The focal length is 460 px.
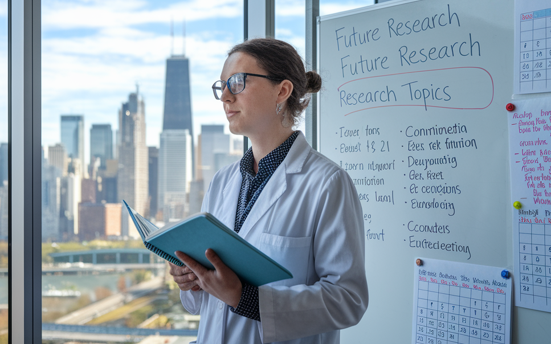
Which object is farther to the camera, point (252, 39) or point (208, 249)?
point (252, 39)

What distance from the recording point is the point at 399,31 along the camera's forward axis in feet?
5.61

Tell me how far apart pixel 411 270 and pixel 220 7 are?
1.72m

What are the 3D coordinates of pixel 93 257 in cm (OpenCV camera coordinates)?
(-107, 50, 264)

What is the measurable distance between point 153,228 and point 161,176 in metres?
1.97

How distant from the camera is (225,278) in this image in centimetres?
95

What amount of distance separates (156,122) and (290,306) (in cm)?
218

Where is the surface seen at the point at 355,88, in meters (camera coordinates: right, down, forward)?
(0.31, -0.33, 1.82)

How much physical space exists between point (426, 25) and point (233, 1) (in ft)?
3.63

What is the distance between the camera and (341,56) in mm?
1875

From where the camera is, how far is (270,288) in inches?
39.7

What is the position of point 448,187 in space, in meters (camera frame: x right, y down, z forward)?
(0.58, 0.05, 1.58)

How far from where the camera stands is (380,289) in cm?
172

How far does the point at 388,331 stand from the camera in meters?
1.69

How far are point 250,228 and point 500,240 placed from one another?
801 mm

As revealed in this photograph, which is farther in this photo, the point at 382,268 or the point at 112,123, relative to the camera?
the point at 112,123

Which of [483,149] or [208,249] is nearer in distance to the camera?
[208,249]

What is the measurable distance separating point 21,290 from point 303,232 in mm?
949

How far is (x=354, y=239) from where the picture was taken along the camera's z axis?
3.49 ft

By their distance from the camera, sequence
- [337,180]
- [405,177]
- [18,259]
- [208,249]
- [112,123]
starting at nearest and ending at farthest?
[208,249], [337,180], [18,259], [405,177], [112,123]

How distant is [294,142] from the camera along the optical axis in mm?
1282

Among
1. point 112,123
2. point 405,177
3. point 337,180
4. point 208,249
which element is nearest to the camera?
point 208,249

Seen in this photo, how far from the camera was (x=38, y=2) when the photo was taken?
4.73 ft
